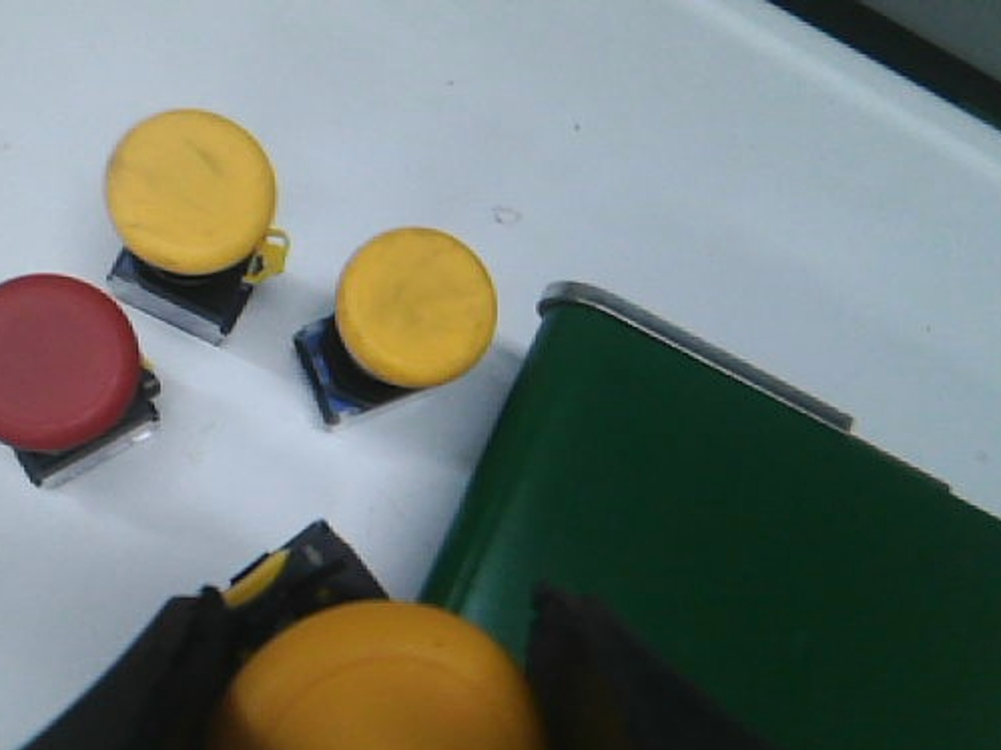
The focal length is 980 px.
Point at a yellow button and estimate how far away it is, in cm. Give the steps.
Location: (416, 289)
Edge pixels: (417, 227), (417, 388)
Apparent span = 388 − 227 = 161 px
Physical span ≈ 3.7 cm
Distance = focal length × physical span ÷ apparent span = 980 × 3.7 ÷ 161 = 22.5 cm
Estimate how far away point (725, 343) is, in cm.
32.1
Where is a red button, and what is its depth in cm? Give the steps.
Location: (45, 359)
Edge pixels: (45, 275), (45, 450)
Apparent span = 450 − 275 = 175 px
Physical span ≈ 3.7 cm
Distance = focal length × physical span ÷ apparent span = 980 × 3.7 ÷ 175 = 20.7 cm
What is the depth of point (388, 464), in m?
0.294
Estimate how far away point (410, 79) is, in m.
0.315
